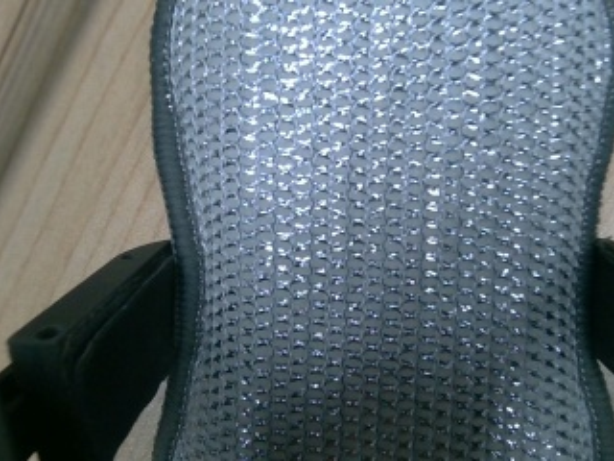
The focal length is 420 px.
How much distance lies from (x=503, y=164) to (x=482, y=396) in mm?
42

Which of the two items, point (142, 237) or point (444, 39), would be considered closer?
point (444, 39)

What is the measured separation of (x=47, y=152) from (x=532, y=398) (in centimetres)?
11.6

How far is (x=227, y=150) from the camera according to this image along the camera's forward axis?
74mm

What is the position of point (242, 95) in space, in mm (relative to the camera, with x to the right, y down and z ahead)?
(-11, -23, 72)

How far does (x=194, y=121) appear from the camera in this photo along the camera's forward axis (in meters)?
0.074

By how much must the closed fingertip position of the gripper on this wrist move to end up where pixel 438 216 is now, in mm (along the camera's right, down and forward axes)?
(6, -10, -41)

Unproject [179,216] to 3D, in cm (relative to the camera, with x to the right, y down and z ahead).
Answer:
(-2.3, -0.3, 7.7)

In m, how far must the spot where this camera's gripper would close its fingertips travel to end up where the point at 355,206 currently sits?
0.043

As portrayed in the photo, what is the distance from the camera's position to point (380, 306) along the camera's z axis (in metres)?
0.073

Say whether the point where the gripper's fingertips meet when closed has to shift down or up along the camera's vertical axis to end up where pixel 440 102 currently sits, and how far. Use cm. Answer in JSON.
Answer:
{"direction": "up", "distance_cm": 2.9}

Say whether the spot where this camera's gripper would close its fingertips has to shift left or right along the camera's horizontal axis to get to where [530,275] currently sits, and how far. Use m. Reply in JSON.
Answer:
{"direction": "right", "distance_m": 0.023}

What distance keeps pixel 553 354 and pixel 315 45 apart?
69 mm

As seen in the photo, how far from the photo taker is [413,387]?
0.241ft

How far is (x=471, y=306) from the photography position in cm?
7.2

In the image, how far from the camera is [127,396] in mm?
70

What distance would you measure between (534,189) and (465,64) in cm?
2.5

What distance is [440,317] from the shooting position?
0.237 feet

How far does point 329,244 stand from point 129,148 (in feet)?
0.187

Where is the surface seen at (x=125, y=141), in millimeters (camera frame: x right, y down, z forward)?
(-42, -21, 100)

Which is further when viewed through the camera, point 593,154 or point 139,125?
point 139,125

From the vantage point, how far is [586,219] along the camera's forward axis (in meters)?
0.072

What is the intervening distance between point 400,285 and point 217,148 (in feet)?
0.130

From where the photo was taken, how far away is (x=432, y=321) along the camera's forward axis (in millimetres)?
72

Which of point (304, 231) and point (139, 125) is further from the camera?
point (139, 125)
